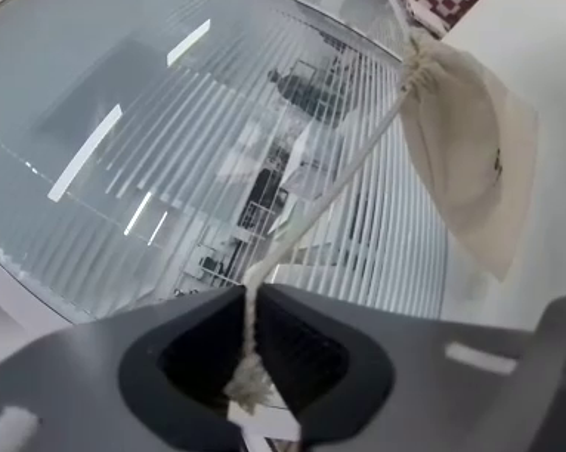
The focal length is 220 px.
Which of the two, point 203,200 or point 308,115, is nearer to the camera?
point 203,200

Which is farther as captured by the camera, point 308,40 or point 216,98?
point 308,40

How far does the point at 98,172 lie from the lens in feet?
0.838

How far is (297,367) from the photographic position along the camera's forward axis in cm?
8.8

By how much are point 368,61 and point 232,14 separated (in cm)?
47.4

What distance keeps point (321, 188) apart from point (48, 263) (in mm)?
457

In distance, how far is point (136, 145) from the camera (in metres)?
0.289

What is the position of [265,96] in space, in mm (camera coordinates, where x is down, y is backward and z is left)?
(-271, -417, 30)

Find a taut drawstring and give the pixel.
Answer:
(345, 177)

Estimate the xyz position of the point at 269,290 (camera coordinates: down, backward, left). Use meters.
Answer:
(0.030, -0.105, 0.006)

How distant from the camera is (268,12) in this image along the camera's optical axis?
504mm

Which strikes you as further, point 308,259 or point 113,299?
point 308,259

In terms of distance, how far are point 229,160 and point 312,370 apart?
0.333m

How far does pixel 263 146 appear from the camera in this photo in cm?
38.8

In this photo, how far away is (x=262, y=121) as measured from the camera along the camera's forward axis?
0.399 metres

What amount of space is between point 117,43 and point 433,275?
881 mm

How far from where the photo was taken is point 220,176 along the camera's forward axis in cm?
34.1

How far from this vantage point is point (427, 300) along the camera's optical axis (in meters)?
0.455
